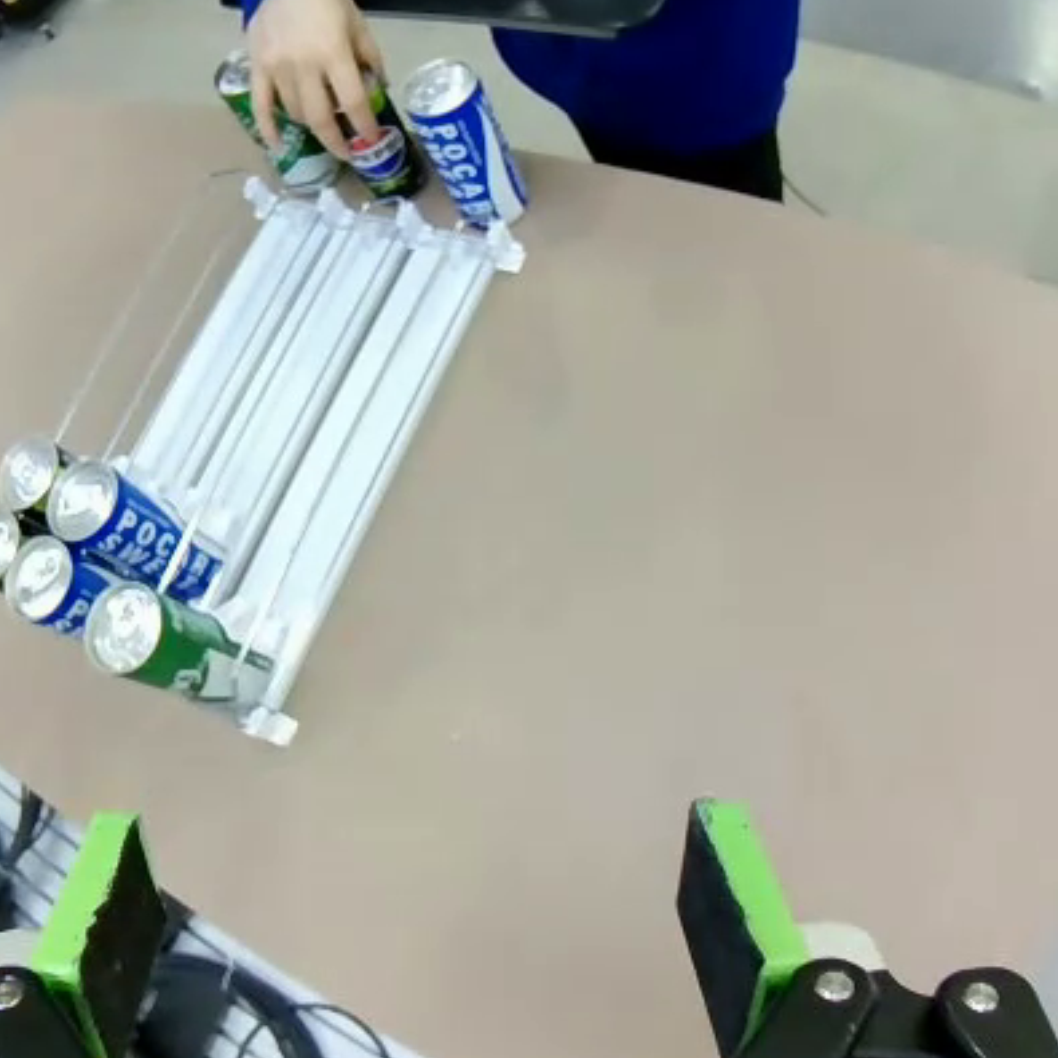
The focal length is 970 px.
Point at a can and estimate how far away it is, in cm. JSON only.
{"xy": [448, 108], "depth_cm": 57.8}
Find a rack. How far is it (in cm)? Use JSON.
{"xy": [274, 432], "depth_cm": 68.7}
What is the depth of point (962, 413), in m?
0.54
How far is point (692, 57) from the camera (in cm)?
82.1
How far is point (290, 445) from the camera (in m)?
0.68
